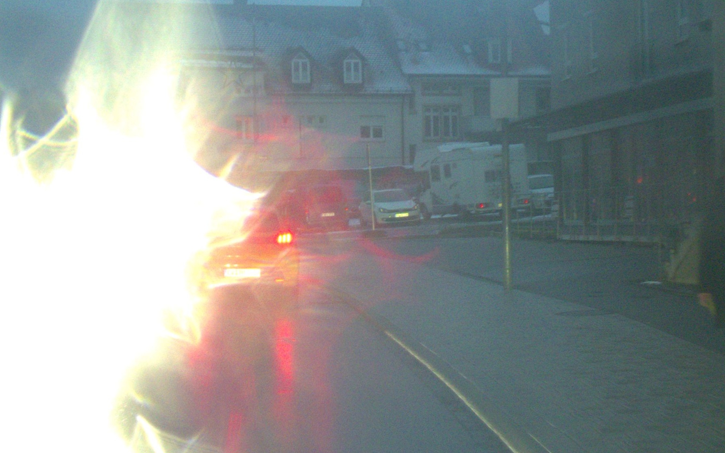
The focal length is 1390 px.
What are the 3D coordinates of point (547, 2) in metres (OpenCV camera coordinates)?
(5.36, -6.42, 40.10)

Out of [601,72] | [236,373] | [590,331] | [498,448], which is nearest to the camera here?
[498,448]

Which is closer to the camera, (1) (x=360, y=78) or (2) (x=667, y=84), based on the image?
(2) (x=667, y=84)

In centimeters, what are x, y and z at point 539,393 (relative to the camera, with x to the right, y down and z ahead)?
(133, 125, 1047)

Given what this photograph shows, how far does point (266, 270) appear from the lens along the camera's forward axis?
19266 millimetres

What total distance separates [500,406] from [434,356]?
3.22 metres

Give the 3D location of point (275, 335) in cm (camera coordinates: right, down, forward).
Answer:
(-121, 150, 1929)

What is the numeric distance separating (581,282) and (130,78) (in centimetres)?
5382

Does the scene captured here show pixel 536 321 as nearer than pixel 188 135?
Yes

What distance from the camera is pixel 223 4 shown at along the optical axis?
78.0 metres

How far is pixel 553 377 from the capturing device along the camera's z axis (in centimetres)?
1107

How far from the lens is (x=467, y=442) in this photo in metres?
8.60

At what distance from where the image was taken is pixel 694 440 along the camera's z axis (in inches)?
324

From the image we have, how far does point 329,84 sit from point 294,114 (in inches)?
100

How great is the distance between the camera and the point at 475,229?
45.2 metres

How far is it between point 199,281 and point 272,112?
5508 centimetres

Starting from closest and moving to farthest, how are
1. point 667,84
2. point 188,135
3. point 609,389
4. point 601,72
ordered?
point 609,389
point 667,84
point 601,72
point 188,135

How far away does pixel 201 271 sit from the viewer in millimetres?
19261

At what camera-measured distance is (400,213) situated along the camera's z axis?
51986 millimetres

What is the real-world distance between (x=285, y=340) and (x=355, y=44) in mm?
59644

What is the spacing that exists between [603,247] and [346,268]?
14.1 m

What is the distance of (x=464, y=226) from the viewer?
45.1 meters
